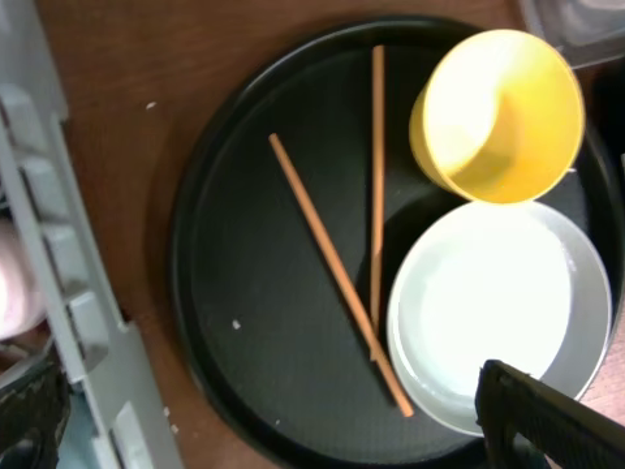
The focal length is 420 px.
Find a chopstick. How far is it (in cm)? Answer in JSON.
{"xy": [319, 232], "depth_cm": 31.9}
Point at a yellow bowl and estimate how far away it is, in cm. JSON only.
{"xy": [499, 108], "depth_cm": 33.5}
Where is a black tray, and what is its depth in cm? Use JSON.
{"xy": [284, 371], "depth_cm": 32.5}
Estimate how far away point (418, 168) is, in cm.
33.2
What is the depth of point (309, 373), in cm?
32.8
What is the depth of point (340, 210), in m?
0.33
